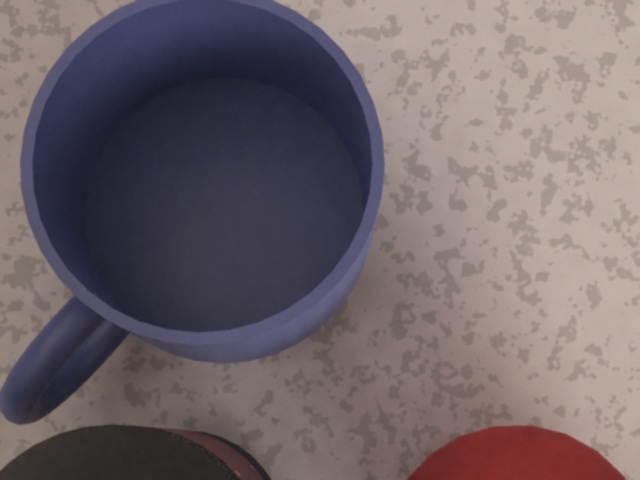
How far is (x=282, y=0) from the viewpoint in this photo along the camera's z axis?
414mm

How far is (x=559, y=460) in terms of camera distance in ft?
1.113

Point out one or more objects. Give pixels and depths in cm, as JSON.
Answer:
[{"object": "mug", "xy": [194, 189], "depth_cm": 40.1}]

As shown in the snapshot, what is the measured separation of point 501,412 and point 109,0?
0.172m

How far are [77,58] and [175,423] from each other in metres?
0.117

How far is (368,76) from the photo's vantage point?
1.346ft

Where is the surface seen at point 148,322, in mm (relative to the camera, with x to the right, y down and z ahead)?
(-50, 24, 395)

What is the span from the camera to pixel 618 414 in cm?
39.5

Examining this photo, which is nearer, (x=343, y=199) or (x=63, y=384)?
(x=63, y=384)

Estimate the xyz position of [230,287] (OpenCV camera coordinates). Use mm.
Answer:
(-26, 14, 397)

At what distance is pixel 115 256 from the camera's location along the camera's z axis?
398 mm

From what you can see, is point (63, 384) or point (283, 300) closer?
point (63, 384)

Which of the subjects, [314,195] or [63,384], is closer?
[63,384]

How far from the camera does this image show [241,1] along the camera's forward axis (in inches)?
13.13

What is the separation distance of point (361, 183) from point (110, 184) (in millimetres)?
75

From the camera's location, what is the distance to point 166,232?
39.9cm

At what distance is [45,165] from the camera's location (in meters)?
0.342

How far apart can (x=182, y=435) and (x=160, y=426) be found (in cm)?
11.5
